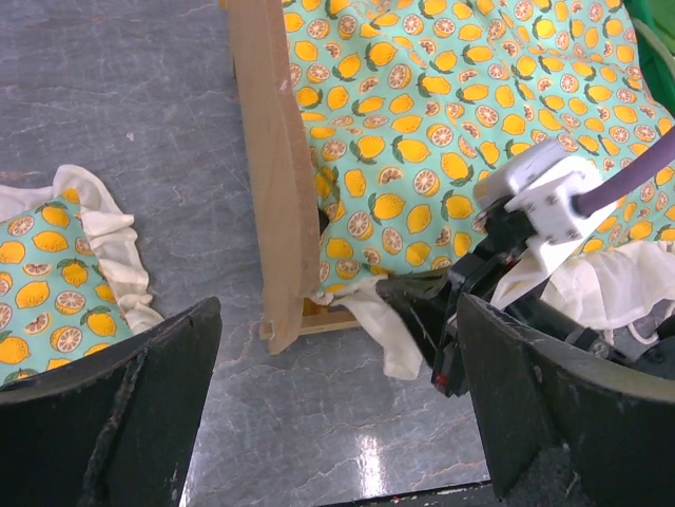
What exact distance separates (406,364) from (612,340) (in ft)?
1.074

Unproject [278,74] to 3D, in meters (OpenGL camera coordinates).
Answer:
(-0.032, 0.090, -0.205)

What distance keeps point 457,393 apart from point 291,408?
7.88 inches

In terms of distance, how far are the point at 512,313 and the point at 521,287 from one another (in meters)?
0.033

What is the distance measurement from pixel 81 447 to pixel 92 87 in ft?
1.607

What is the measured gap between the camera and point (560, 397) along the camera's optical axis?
3.11 inches

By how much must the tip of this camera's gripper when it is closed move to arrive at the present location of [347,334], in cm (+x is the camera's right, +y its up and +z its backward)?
(0.6, -6.4, -28.4)

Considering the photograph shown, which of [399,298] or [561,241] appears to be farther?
[399,298]

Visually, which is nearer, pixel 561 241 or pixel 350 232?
pixel 561 241

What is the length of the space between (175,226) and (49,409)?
38.6cm

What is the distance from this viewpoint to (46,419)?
6.1cm

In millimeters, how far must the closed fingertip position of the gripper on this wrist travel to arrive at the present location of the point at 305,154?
78

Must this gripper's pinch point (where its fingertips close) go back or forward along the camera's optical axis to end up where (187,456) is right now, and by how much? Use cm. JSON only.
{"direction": "back", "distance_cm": 3.3}

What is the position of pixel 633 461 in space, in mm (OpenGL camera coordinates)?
(43, -30, -60)

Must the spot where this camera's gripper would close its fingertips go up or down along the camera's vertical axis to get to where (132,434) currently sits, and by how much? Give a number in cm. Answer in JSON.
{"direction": "down", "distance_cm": 1.8}

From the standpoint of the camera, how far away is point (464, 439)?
430mm

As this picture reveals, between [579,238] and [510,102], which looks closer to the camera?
[579,238]

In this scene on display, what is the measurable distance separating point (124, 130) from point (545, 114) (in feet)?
1.382

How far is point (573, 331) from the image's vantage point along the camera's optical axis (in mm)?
211

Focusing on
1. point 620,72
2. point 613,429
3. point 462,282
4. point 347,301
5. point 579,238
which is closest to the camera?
point 613,429

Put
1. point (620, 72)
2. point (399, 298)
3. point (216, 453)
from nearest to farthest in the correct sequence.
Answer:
point (399, 298) < point (216, 453) < point (620, 72)

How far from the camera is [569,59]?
42.6 cm

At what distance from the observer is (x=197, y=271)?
0.414m

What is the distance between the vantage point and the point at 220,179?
44.9 cm

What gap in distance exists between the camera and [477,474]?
0.423 m

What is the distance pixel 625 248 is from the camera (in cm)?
43.1

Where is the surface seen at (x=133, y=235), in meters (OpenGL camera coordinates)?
(-0.201, 0.019, -0.392)
